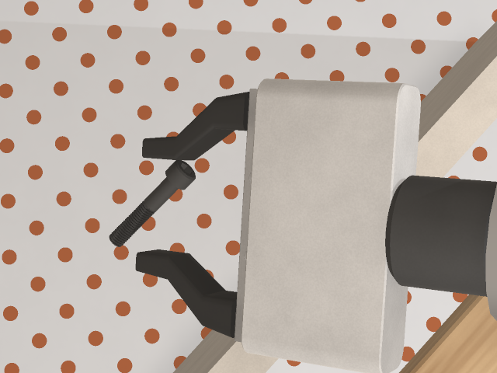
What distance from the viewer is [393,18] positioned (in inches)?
51.73

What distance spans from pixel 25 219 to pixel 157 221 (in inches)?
6.75

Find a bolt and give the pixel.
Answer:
(173, 182)

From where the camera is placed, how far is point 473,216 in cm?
37.6

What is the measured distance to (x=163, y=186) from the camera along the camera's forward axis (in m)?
0.458

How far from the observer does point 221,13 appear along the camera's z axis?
4.314ft

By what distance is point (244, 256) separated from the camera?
1.405 feet

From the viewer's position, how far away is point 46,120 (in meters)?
1.304

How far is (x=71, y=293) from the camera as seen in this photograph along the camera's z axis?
128.6 cm

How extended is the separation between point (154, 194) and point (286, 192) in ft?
0.239

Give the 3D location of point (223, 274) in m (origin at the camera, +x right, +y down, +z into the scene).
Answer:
(-0.033, 0.114, 1.287)

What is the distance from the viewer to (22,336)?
1.281 metres

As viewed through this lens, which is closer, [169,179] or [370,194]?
[370,194]

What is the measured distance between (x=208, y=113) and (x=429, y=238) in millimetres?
116

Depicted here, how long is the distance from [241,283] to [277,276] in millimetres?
21

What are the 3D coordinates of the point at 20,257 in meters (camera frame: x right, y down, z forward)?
(-0.295, 0.092, 1.289)

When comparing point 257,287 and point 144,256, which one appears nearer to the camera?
point 257,287

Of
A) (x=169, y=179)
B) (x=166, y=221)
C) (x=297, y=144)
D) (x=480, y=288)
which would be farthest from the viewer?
(x=166, y=221)
